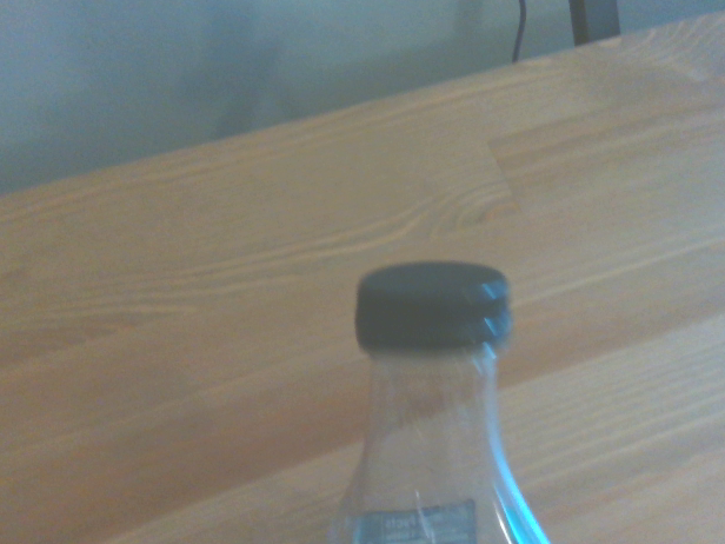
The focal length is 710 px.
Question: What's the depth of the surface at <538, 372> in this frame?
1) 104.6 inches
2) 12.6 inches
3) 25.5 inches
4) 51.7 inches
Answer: 2) 12.6 inches

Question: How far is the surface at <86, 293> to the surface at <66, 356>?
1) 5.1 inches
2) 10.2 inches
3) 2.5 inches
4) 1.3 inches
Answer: 4) 1.3 inches

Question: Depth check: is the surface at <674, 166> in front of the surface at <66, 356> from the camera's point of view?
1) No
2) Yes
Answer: 1) No

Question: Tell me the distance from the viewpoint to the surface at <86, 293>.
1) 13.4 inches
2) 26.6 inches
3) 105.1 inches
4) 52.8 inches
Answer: 1) 13.4 inches

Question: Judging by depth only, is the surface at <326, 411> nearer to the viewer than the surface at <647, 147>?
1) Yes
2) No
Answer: 1) Yes

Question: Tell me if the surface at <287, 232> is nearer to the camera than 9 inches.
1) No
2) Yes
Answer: 1) No

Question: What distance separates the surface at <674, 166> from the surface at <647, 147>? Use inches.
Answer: 0.7 inches

